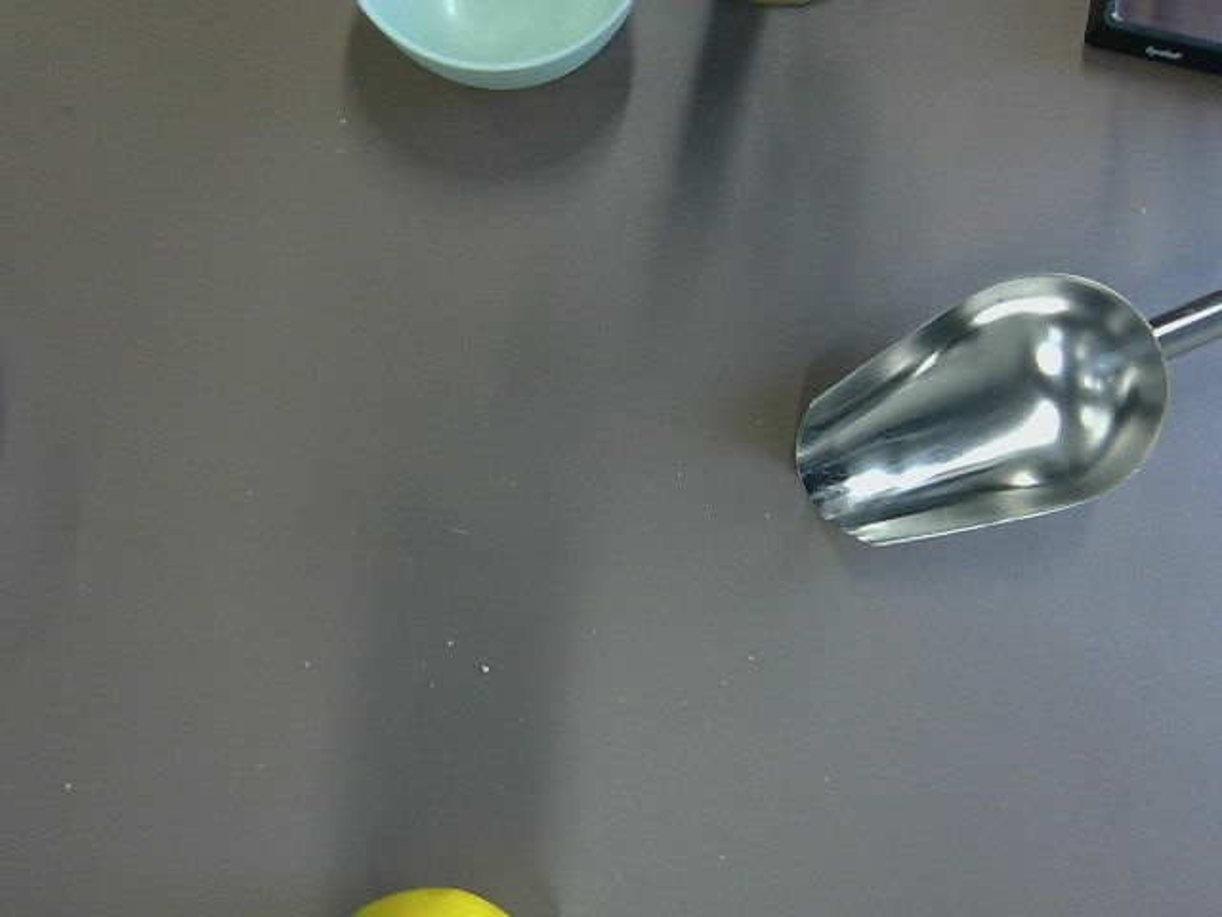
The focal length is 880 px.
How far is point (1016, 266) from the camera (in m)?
0.409
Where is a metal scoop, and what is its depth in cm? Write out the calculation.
Position in the image: (1016, 405)
Endpoints: (796, 446), (1164, 367)
Span in the image = √((1164 − 796)² + (446 − 367)²) = 376 px
Actual span ≈ 15.4 cm
Depth = focal length × actual span / span in the image = 880 × 15.4 / 376 = 36.0 cm
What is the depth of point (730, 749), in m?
0.393
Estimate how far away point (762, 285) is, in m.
0.409
